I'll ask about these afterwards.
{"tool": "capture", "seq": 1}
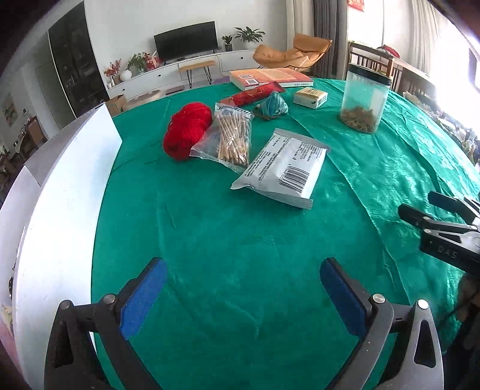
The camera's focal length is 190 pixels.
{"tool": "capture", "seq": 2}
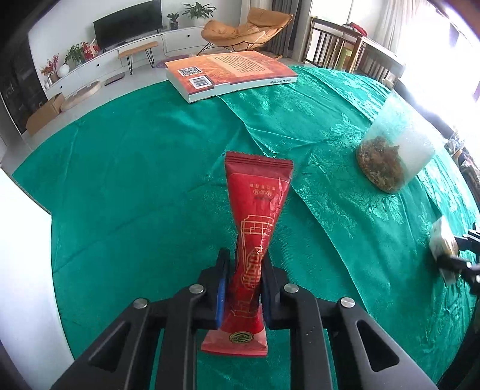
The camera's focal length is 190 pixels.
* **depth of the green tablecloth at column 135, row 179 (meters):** 0.149
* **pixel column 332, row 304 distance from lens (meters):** 0.072
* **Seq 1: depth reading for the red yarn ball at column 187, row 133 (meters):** 0.208
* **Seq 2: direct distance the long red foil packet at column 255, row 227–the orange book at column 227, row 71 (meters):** 0.249
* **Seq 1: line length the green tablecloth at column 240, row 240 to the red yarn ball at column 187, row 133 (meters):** 0.142
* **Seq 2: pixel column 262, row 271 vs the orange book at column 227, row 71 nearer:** pixel column 262, row 271
